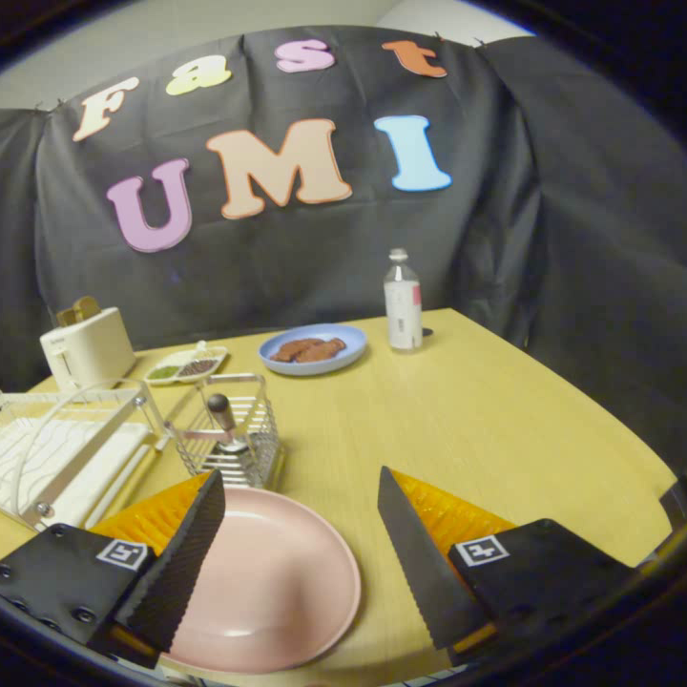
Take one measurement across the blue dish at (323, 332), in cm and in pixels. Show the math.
Physical span ≈ 20.5 cm
Edge pixels: (260, 356), (367, 343)
Span in pixels = √((367 - 260)² + (356 - 343)²) = 108 px
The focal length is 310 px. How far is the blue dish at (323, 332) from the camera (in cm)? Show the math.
Distance from the camera = focal length · physical span / span in pixels = 310 · 20.5 / 108 = 58.8 cm
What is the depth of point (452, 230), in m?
0.716
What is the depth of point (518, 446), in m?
0.276
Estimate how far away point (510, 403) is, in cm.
34.5
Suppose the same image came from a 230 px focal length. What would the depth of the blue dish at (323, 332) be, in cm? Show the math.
Distance from the camera = focal length · physical span / span in pixels = 230 · 20.5 / 108 = 43.7 cm
